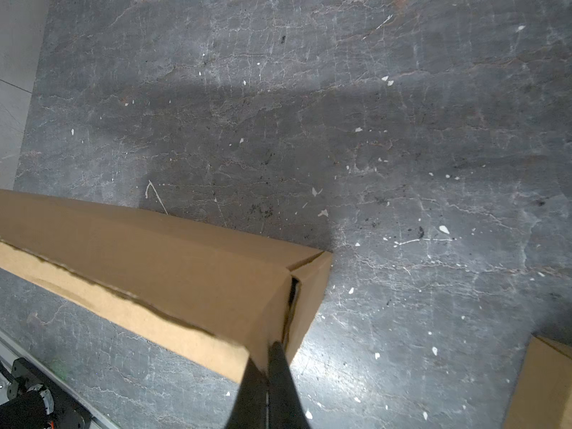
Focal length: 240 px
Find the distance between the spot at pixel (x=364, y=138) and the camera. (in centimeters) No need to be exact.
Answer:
Its depth is about 26cm.
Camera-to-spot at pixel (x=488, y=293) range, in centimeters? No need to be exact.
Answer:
Depth: 23cm.
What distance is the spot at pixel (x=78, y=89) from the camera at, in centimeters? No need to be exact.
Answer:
Looks like 39cm.
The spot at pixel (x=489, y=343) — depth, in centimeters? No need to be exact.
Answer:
Somewhere near 22cm.
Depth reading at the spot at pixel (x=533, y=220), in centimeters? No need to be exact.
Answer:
Somewhere near 22cm.
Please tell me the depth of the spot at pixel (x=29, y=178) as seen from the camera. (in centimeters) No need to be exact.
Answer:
42cm, roughly.
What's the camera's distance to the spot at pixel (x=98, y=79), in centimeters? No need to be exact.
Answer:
Approximately 38cm.
